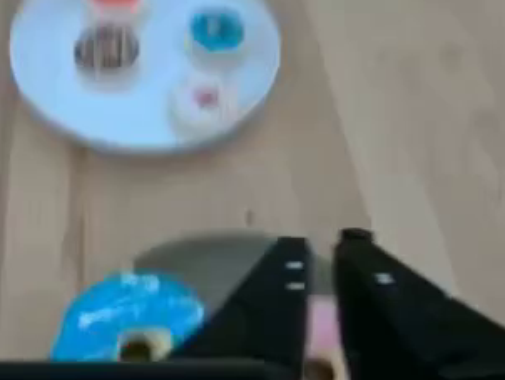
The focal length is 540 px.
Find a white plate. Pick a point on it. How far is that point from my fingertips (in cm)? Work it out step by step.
Where the fingertips would meet: pixel (320, 248), depth ≈ 10.9 cm
White plate: pixel (114, 114), depth ≈ 35.6 cm
Ahead = object depth - fingertip depth = 35.6 - 10.9 = 24.7 cm
Right of the fingertips ≈ -11.2 cm
Down from the fingertips ≈ -4.6 cm
Straight-line distance = √(ahead² + right² + down²) = √(24.7² + (-11.2)² + (-4.6)²) = 27.5 cm
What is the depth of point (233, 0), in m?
0.424
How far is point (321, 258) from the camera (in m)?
0.089
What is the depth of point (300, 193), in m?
0.354
